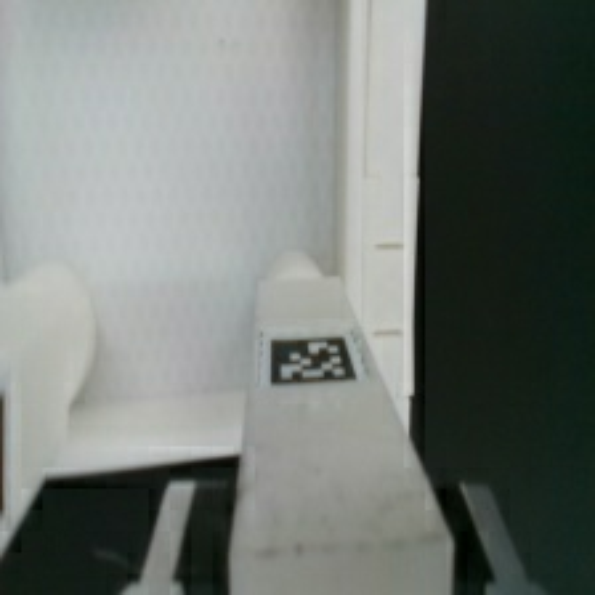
depth of the point at 181,240
In centimeters, please.

18.5 cm

Quick one: depth of the point at 516,274? In centimeters, please.

20.2 cm

Distance from the point at 516,423 to the point at 181,240? In centimeters, please.

17.1 cm

How far from the camera would you say the point at 381,351 is? In centimeters, please.

17.0 cm

If I'm looking through this camera, how far away is the point at 516,423? In centimeters, please.

21.2 cm

Need depth of the point at 567,495 from the camera. In centimeters, please.

22.0 cm

what depth is the point at 580,240 at
In centimeters, please.

20.3 cm

